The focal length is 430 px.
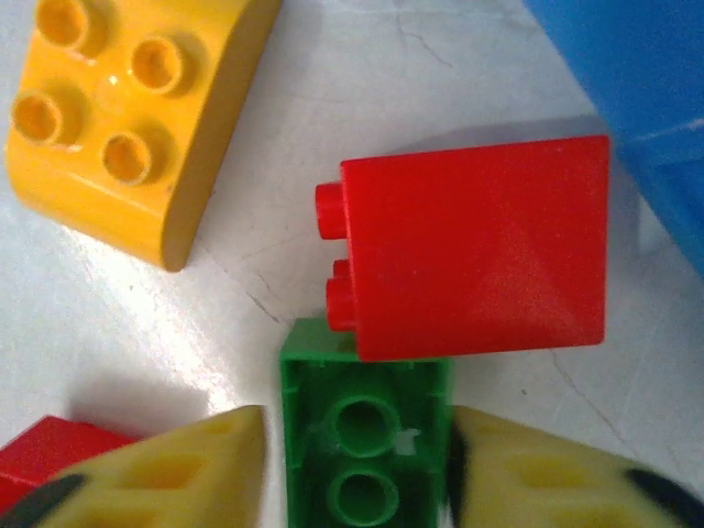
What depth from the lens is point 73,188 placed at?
7.8cm

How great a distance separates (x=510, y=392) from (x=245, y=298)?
2.60 inches

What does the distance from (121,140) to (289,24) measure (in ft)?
0.135

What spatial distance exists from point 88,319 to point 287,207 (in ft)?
0.186

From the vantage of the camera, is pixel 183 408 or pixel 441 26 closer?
pixel 441 26

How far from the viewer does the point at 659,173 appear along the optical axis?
2.64 inches

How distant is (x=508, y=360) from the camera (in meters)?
0.100

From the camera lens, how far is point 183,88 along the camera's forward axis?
7.0cm

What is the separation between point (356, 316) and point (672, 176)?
53mm

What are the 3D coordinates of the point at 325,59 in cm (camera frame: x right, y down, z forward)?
(-0.4, -4.2, 8.8)

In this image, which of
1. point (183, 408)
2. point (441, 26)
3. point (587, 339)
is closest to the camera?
point (587, 339)

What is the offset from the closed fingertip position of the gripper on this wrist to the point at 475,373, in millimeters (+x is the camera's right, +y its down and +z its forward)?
(29, -10, 8)

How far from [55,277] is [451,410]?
95 millimetres

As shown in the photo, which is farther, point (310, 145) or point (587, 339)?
point (310, 145)

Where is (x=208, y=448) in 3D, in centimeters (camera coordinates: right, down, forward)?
(-2.3, 3.0, 7.1)

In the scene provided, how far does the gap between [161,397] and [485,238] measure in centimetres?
8.8

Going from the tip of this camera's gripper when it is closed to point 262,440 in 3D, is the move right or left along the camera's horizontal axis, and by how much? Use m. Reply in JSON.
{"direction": "left", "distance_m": 0.018}

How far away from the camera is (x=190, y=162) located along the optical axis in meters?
0.078

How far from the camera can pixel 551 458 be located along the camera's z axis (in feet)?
0.226

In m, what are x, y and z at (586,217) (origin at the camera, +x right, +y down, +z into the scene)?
(0.035, -0.007, 0.062)

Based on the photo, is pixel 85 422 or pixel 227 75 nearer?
pixel 227 75

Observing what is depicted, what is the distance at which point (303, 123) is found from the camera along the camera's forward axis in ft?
0.300

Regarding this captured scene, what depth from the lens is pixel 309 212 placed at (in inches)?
3.76

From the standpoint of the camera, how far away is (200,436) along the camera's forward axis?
0.075 m

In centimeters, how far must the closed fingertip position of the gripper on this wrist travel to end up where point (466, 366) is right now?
3.0

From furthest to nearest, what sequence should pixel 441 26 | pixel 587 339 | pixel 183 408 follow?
pixel 183 408
pixel 441 26
pixel 587 339
